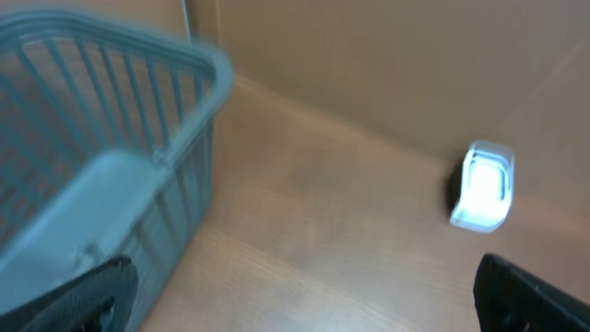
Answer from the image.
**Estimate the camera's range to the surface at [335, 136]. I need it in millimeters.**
Approx. 659mm

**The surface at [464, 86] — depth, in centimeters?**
Approx. 56.0cm

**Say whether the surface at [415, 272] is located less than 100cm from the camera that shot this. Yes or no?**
Yes

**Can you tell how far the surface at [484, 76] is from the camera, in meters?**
Approx. 0.531m

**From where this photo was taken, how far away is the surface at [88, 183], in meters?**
Approx. 0.515m

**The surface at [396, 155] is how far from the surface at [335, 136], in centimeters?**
Approx. 14.0cm

